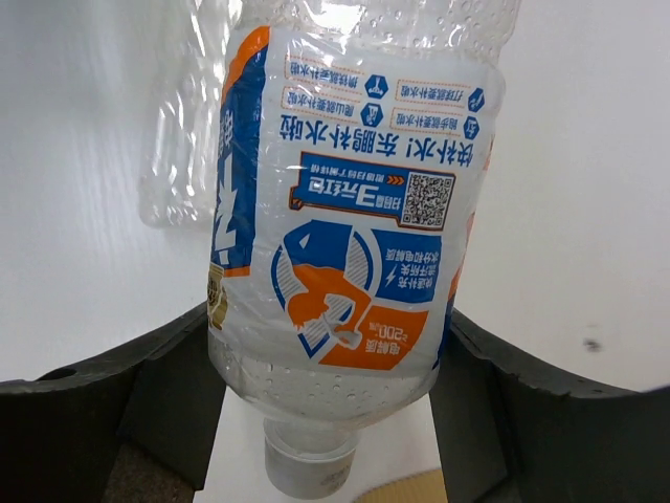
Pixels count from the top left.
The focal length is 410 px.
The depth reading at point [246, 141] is 8 cm.
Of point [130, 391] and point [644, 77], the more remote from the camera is point [644, 77].
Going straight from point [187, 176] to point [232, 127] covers 22 cm.
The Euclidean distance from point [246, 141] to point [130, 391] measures 5 cm.
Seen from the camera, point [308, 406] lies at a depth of 9 cm.
